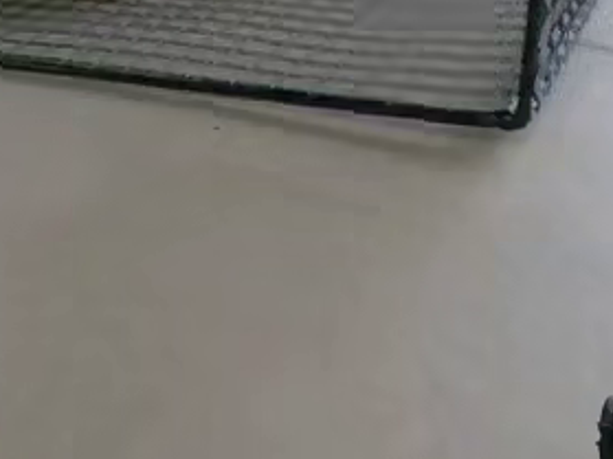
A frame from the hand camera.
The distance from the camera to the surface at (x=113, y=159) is two hundred thirty-six millimetres.
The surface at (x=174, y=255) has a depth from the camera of one hundred ninety-six millimetres.
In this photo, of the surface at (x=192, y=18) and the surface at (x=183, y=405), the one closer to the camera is the surface at (x=183, y=405).
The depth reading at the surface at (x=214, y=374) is one hundred sixty-three millimetres.
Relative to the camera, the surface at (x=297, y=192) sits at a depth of two hundred nineteen millimetres.
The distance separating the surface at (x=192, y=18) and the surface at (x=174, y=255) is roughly one hundred forty-nine millimetres.
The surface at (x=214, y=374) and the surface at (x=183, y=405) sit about ten millimetres from each other.
